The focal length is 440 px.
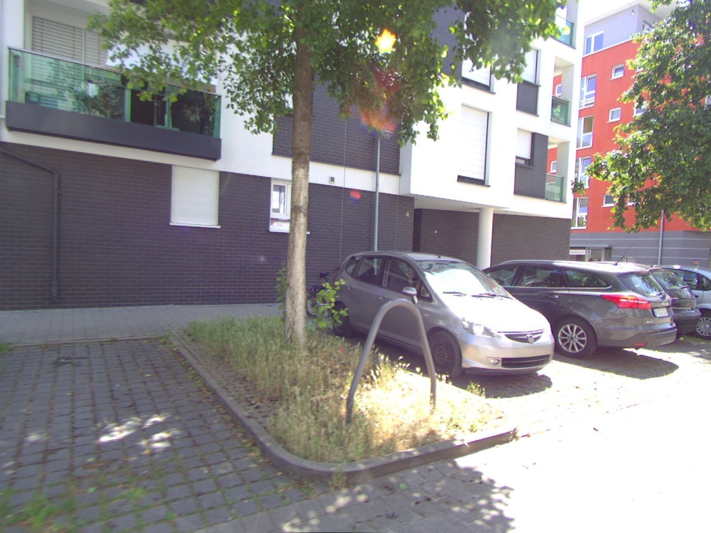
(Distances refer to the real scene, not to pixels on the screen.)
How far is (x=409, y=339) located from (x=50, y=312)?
658 centimetres

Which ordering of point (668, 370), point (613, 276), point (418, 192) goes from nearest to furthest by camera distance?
point (668, 370), point (613, 276), point (418, 192)

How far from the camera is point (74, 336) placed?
236 inches

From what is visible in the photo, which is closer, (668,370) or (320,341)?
(320,341)

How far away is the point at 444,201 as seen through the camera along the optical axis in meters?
14.8

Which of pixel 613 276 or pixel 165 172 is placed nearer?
pixel 613 276

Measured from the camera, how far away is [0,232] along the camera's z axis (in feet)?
25.6

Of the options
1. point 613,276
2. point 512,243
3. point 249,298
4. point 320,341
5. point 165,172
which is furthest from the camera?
point 512,243

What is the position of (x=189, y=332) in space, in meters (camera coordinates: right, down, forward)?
(-2.52, 0.96, 6.50)

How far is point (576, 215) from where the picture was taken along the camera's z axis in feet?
115

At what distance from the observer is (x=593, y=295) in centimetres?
699

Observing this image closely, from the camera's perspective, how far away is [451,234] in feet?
54.7

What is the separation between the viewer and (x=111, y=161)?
876 centimetres

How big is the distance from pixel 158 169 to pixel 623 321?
905 cm

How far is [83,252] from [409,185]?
8333mm

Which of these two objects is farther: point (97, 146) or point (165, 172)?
point (165, 172)

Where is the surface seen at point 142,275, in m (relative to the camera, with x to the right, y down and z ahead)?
(-4.60, 0.18, 9.21)

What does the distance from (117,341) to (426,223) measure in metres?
12.2

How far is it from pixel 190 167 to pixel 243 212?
153 centimetres

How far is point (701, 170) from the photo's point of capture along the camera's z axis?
11.9m

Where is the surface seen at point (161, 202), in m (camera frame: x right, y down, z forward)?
(-4.22, -1.34, 9.31)

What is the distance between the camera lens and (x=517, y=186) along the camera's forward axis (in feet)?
52.9

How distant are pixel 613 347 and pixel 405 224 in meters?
6.62
